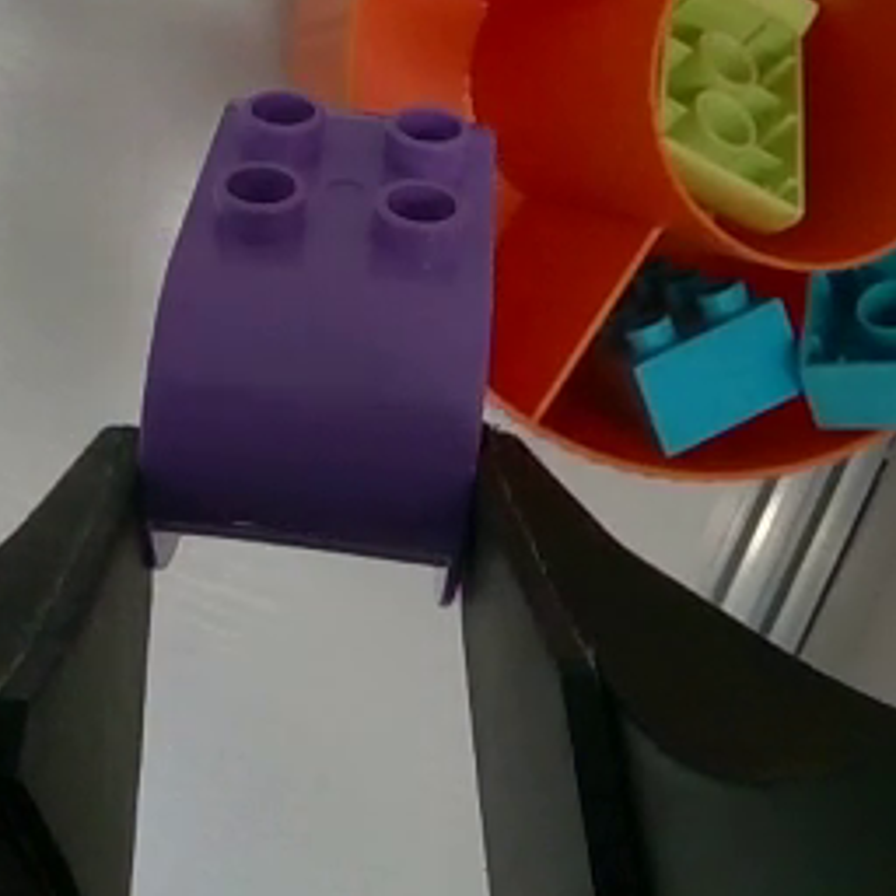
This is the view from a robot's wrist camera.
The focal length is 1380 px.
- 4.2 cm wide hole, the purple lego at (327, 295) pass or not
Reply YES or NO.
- YES
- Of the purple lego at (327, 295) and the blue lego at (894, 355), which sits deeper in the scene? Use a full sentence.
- Between the purple lego at (327, 295) and the blue lego at (894, 355), the one lying at greater depth is the blue lego.
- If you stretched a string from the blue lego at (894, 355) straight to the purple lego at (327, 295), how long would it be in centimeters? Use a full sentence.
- Taking depth into account, the blue lego at (894, 355) and the purple lego at (327, 295) are 15.3 cm apart.
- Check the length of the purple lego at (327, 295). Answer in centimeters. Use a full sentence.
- The true length of the purple lego at (327, 295), not its pixel size, is 4.6 cm.
